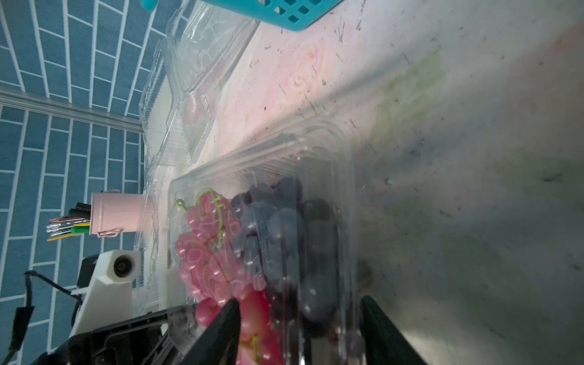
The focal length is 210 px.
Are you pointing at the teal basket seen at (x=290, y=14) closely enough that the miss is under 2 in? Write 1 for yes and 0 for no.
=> 0
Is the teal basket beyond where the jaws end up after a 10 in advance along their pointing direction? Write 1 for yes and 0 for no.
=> 0
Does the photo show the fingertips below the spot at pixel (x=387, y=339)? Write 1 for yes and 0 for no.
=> 0
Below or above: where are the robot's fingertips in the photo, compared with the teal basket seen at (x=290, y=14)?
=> below
